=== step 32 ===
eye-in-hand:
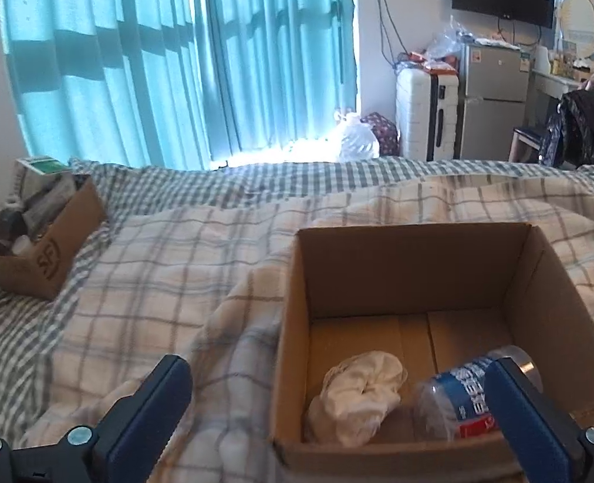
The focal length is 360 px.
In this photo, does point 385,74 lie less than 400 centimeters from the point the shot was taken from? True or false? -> True
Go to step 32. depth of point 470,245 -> I'd estimate 29.3 centimeters.
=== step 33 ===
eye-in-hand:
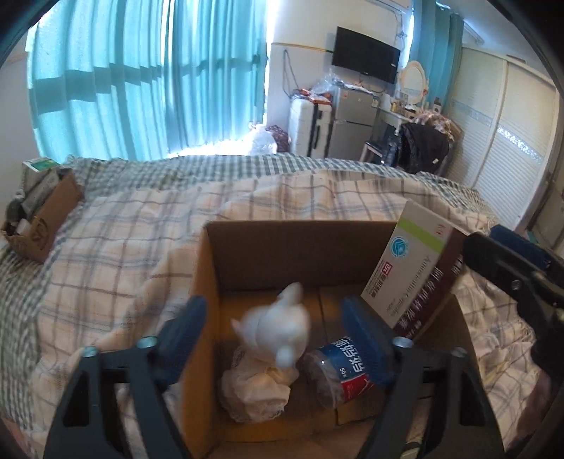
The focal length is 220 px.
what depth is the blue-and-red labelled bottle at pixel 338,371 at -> 14.2 centimeters or so.
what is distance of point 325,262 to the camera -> About 22.5 centimeters.
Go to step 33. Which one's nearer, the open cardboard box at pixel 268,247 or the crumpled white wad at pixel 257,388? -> That would be the crumpled white wad.
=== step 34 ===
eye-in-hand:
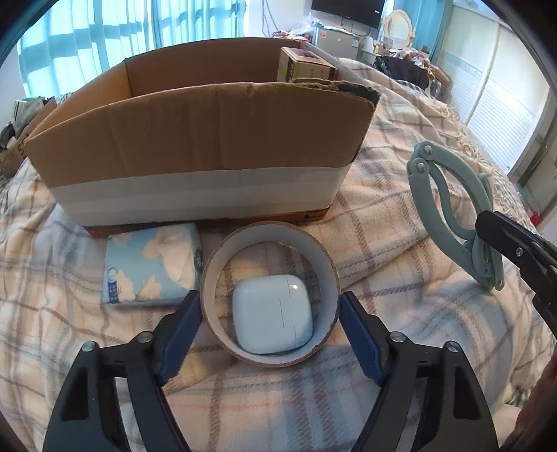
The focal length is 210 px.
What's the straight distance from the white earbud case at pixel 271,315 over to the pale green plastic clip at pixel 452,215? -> Close to 12.8 centimeters.
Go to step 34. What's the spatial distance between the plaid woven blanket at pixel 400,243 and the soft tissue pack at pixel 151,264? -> approx 17.2 centimeters
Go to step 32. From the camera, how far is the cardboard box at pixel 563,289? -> About 22.6 centimeters.
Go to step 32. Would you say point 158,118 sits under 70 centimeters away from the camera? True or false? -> False
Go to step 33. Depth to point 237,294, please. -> Looks like 24.6 centimeters.
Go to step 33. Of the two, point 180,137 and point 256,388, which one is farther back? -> My answer is point 180,137.
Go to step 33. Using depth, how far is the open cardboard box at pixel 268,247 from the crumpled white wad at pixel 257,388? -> Best guess: 12.4 centimeters.
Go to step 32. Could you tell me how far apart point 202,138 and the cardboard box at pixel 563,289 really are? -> Looks like 206.2 centimeters.
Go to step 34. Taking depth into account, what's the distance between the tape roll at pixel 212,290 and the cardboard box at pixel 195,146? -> Just about 8.1 centimeters.
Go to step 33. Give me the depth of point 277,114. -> Close to 184.9 centimeters.
